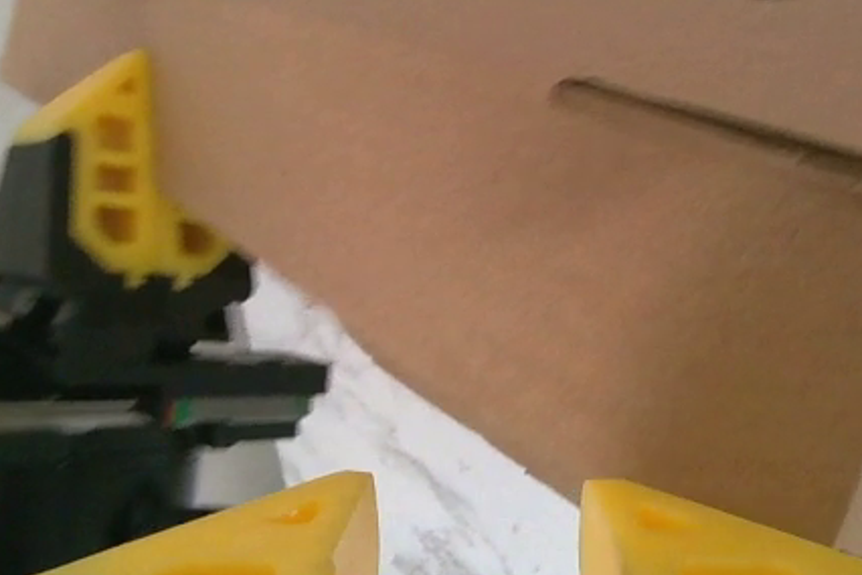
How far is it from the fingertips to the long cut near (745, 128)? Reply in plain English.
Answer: 55 mm from the fingertips.
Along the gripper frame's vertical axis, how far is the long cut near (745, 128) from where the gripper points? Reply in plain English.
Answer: Move the gripper 41 mm up.
